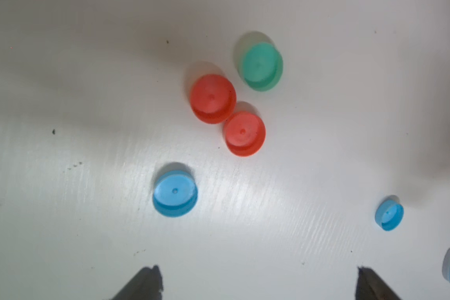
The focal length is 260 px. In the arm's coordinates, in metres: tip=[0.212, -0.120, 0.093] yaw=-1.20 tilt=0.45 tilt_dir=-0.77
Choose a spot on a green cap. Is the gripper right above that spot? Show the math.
Green cap: at (260, 65)
Where the gripper would land: (204, 182)
Offset right in the image ≈ 0.037 m
Offset up in the image ≈ 0.067 m
Image right, in the arm's axes = (cos(yaw), sin(yaw)) = (cos(-1.20), sin(-1.20)) = (0.362, -0.932)
Image up, in the arm's axes = (-sin(yaw), cos(yaw)) = (0.932, 0.362)
Move = offset right * image right + offset up * image up = 0.037 * (0.362, -0.932) + 0.067 * (0.932, 0.362) = (0.076, -0.010) m
Target = tip + move = (0.212, -0.120) + (0.076, -0.010) = (0.288, -0.130) m
Distance to move = sqrt(0.076^2 + (-0.010)^2) = 0.077 m
Lined up (within 0.02 m)? 0.077 >= 0.02, so no
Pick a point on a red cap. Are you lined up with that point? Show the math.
Red cap: at (244, 134)
Where the gripper would land: (204, 182)
Offset right in the image ≈ 0.026 m
Offset up in the image ≈ 0.028 m
Image right, in the arm's axes = (cos(yaw), sin(yaw)) = (cos(-1.20), sin(-1.20)) = (0.362, -0.932)
Image up, in the arm's axes = (-sin(yaw), cos(yaw)) = (0.932, 0.362)
Move = offset right * image right + offset up * image up = 0.026 * (0.362, -0.932) + 0.028 * (0.932, 0.362) = (0.036, -0.014) m
Target = tip + move = (0.212, -0.120) + (0.036, -0.014) = (0.248, -0.134) m
Distance to move = sqrt(0.036^2 + (-0.014)^2) = 0.039 m
Lined up (within 0.02 m)? 0.039 >= 0.02, so no
